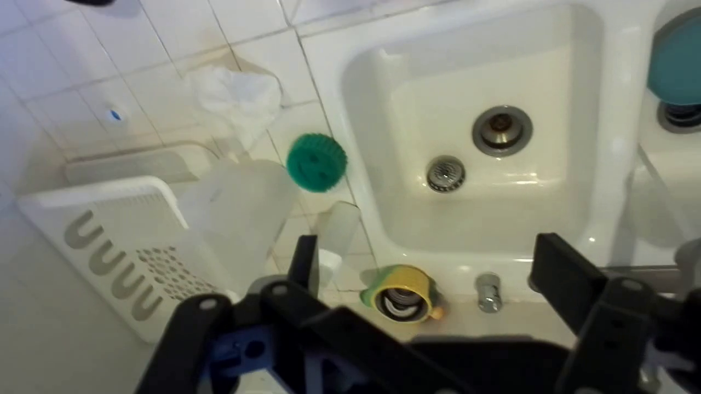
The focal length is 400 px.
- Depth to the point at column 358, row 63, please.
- 63.3 centimeters
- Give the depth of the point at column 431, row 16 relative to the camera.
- 53.6 centimeters
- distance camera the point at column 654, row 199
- 65.2 centimeters
